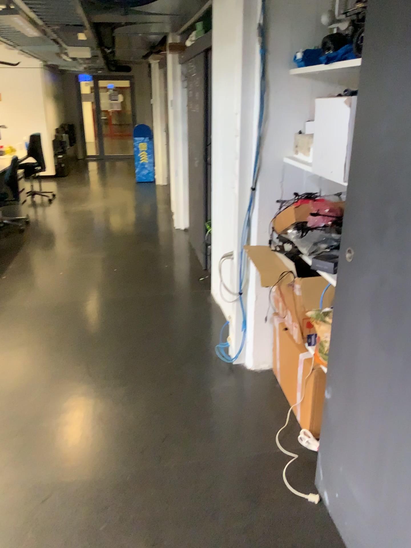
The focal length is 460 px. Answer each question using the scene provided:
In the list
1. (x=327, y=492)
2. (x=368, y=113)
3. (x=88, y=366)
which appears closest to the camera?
(x=368, y=113)

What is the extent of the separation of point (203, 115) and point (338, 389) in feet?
9.22

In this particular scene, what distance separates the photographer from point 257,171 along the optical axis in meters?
2.39

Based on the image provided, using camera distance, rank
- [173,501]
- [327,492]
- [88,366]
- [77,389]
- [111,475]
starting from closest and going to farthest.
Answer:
[327,492] → [173,501] → [111,475] → [77,389] → [88,366]

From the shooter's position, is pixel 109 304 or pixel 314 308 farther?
pixel 109 304

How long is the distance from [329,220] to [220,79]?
36.3 inches

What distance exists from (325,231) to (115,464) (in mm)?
1414

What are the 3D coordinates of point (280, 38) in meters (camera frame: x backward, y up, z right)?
(-2.16, 1.09, 0.36)

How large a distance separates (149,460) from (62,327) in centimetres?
151

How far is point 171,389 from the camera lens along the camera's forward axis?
257 centimetres

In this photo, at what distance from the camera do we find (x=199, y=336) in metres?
3.14

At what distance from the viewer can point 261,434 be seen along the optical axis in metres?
2.21

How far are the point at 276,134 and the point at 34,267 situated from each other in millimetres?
2972

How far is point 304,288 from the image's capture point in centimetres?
202

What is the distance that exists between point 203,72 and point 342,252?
8.51 feet

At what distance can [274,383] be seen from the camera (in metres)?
2.64

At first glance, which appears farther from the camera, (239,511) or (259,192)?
(259,192)

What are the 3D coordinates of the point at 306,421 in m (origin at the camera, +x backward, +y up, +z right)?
(-2.13, -0.72, 0.47)

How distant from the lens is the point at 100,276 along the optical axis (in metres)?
4.22

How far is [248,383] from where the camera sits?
2635 millimetres

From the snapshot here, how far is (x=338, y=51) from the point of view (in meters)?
1.73

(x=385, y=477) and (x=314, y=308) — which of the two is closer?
(x=385, y=477)

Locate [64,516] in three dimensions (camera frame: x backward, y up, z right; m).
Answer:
(-1.79, -0.97, -0.55)
